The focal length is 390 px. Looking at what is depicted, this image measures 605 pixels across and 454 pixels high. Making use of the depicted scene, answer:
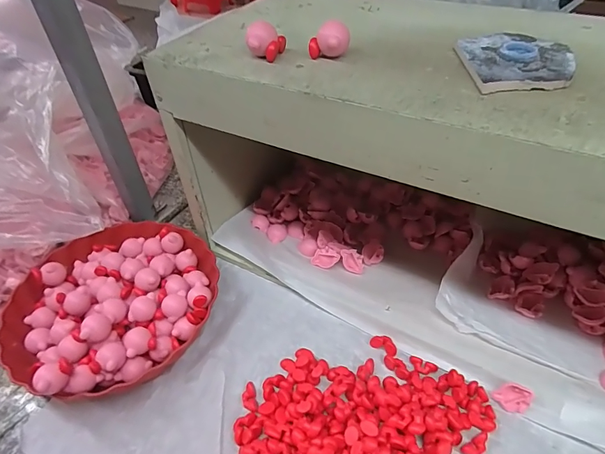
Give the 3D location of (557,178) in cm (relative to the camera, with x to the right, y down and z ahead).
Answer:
(16.9, -3.2, 25.8)

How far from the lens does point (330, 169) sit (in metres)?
0.609

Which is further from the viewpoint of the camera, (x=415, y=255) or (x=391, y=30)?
(x=415, y=255)

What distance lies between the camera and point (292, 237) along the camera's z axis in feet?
1.871

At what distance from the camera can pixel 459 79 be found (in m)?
0.311

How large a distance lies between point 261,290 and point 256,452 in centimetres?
20.4

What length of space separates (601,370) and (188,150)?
514 mm

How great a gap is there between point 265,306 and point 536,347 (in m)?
0.323

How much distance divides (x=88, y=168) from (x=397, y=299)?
1.678 feet

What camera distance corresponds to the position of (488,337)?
1.439 feet

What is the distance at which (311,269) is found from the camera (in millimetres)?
532

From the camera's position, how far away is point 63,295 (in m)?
0.466

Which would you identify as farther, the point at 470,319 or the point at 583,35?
the point at 470,319

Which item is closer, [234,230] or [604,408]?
[604,408]

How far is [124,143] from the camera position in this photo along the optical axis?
53.4 cm

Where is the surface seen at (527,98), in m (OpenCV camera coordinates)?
(0.166, -0.095, 0.288)

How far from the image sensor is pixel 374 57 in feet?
1.148

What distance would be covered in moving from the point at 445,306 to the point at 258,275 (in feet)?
0.813

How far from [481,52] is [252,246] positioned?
364 mm

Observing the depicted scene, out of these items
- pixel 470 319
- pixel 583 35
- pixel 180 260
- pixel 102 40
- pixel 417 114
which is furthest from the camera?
pixel 102 40

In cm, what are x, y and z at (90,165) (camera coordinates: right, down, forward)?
(-34.0, -9.9, 62.5)

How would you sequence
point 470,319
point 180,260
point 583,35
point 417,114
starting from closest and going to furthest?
point 417,114 < point 583,35 < point 470,319 < point 180,260

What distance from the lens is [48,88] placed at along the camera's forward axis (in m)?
0.439
